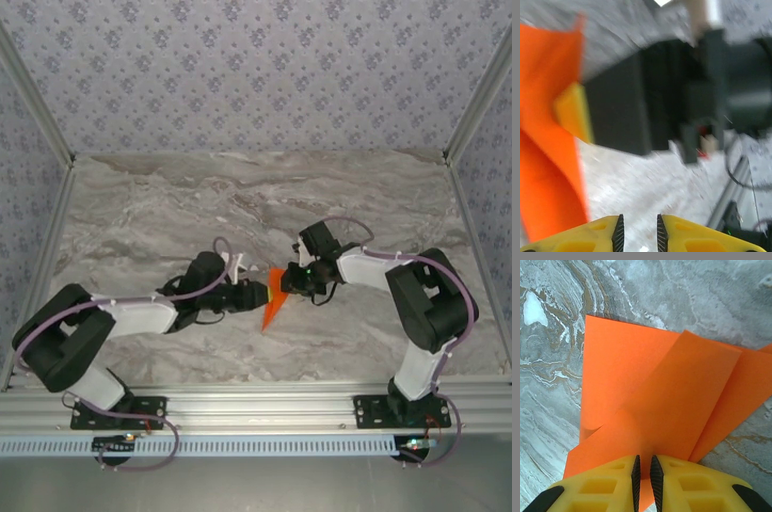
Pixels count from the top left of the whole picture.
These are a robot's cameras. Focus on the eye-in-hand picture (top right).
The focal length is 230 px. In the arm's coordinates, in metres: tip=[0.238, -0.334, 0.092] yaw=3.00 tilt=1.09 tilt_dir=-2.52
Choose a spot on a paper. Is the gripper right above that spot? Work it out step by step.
Paper: pixel (534, 123)
Where the gripper would land: (534, 215)
Offset right in the image ~ -0.009 m
Offset up in the image ~ 0.055 m
Image right, in the arm's axes = (cos(yaw), sin(yaw)) = (cos(3.00), sin(3.00)) = (-0.990, 0.141)
Image up, in the arm's axes = (-sin(yaw), cos(yaw)) = (-0.141, -0.990)
Move = offset right * image right + offset up * image up = -0.009 * (-0.990, 0.141) + 0.055 * (-0.141, -0.990) = (0.001, -0.056) m
Goal = tip + move = (0.238, -0.334) + (0.001, -0.056) = (0.239, -0.390) m
Length of the move = sqrt(0.001**2 + (-0.056)**2) = 0.056 m
Lined up (within 0.02 m)? 0.056 >= 0.02, so no
